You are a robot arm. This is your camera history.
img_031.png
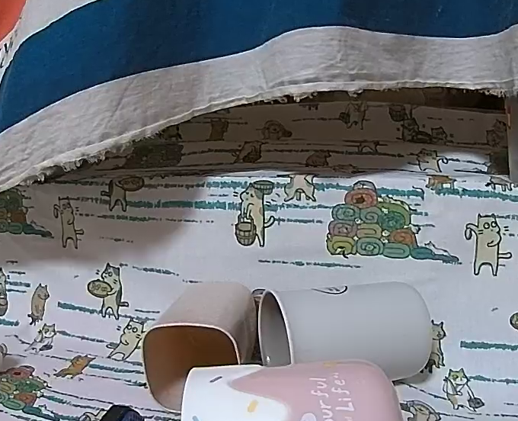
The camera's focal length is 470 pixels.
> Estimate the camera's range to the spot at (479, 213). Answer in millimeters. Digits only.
354
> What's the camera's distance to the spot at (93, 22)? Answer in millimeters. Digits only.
312
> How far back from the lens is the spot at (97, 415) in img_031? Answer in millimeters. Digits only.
303
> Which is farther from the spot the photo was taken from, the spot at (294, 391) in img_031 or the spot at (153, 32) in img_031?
spot at (153, 32) in img_031
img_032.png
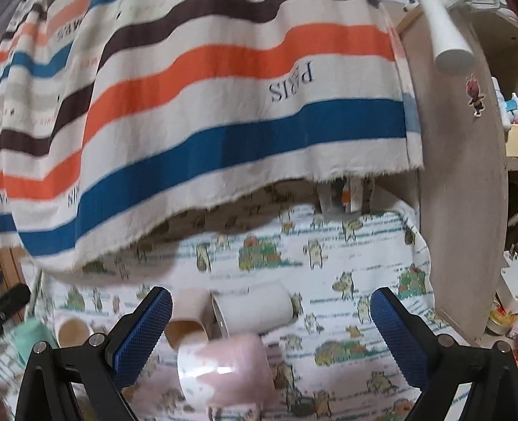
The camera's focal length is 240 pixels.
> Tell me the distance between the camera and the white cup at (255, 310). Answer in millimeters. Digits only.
331
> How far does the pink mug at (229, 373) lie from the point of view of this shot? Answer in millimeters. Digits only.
193
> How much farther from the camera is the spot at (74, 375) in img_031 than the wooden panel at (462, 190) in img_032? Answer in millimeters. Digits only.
115
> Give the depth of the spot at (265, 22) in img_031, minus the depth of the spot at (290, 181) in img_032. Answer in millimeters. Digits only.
-219
